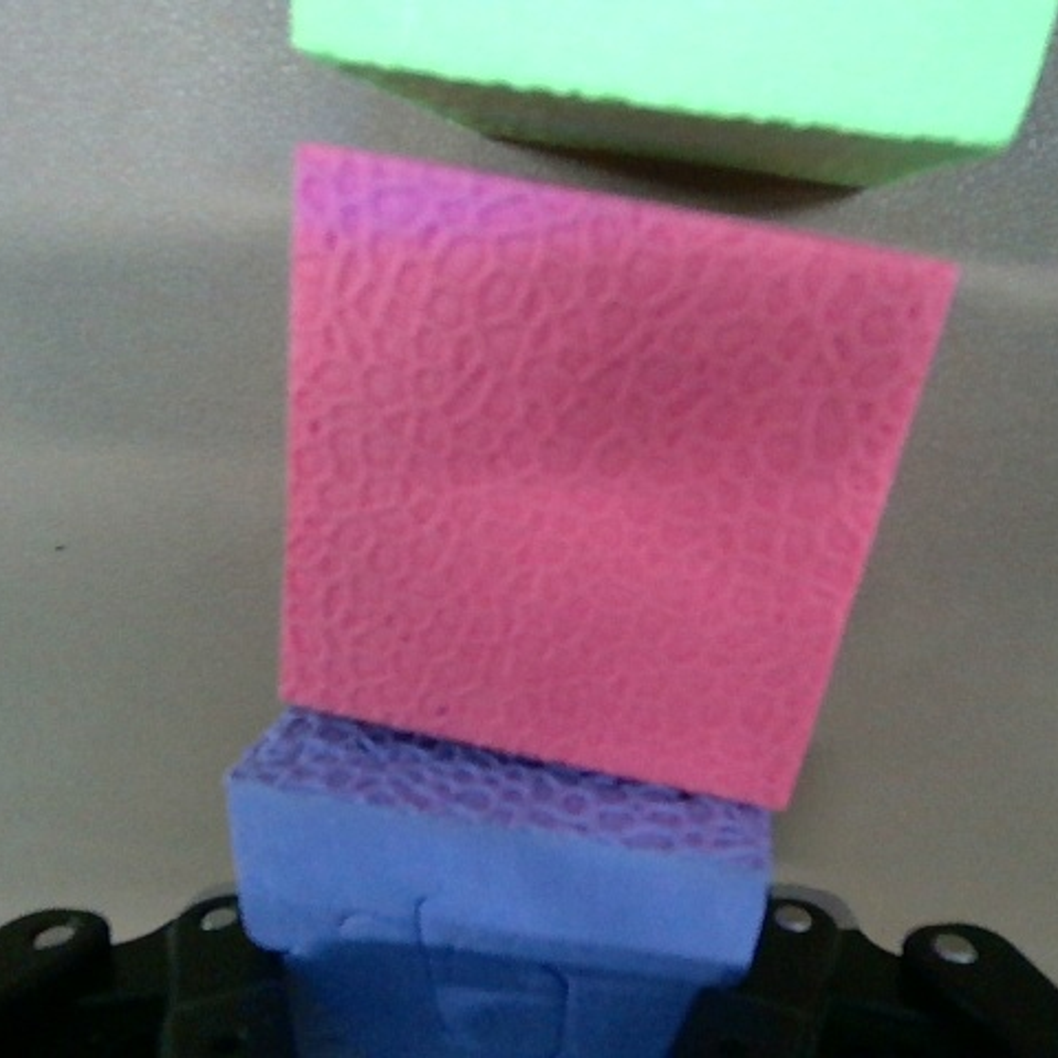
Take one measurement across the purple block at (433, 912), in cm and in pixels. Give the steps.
True span ≈ 5.8 cm
Endpoints: (237, 870), (739, 978)
Span in the image = sqrt((739 - 237)^2 + (978 - 870)^2) = 513 px
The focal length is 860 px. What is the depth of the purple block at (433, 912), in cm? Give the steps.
Distance = focal length * true span / span in the image = 860 * 5.8 / 513 = 9.7 cm
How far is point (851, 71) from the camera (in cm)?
6.4
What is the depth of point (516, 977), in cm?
9.7
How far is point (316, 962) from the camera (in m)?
0.10
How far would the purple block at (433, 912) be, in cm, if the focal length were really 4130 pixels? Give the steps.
Distance = focal length * true span / span in the image = 4130 * 5.8 / 513 = 46.7 cm
